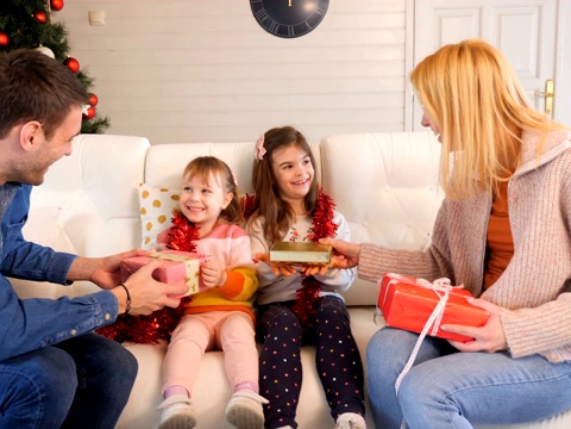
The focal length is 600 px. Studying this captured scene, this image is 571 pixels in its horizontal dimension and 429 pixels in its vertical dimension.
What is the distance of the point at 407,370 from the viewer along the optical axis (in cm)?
147

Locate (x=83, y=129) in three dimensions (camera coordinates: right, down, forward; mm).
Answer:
(-1361, -574, 3986)

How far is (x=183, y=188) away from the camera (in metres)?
2.17

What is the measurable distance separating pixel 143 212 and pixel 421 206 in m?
1.07

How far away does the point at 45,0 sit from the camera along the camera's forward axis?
3640mm

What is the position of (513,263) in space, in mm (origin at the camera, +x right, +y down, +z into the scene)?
(553, 120, 1469)

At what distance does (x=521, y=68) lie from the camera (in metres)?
4.40

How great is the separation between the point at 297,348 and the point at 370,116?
2976 millimetres

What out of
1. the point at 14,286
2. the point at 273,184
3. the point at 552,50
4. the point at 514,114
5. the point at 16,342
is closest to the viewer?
the point at 16,342

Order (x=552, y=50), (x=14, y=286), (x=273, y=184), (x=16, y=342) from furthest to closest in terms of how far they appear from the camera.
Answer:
(x=552, y=50), (x=273, y=184), (x=14, y=286), (x=16, y=342)

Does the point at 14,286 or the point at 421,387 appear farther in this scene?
the point at 14,286

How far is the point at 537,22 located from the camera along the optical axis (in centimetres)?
436

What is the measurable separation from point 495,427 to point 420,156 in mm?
1154

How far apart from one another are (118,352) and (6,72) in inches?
30.6

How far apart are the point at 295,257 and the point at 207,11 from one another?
3.08 meters

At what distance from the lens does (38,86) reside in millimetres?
1325

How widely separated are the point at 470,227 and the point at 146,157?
1.33 metres

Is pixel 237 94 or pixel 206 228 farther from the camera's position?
pixel 237 94

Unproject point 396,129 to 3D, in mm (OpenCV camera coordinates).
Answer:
(840, -643, 4541)

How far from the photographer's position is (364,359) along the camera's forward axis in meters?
1.83

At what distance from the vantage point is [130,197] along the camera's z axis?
234 centimetres

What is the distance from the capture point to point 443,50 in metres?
1.55
